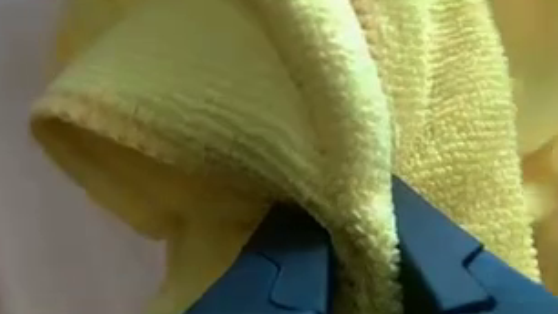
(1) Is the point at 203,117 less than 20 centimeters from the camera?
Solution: yes
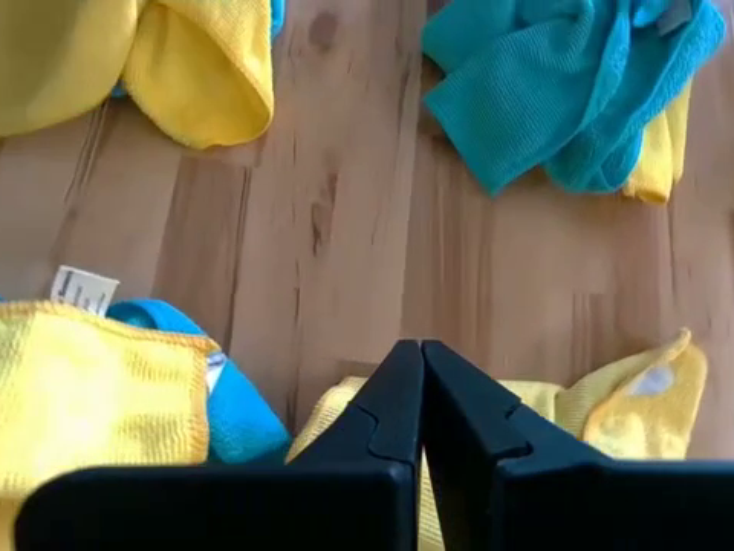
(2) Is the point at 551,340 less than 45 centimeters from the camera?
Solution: yes
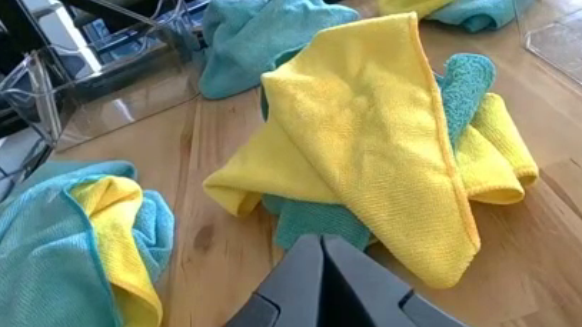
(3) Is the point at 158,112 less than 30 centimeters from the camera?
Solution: no
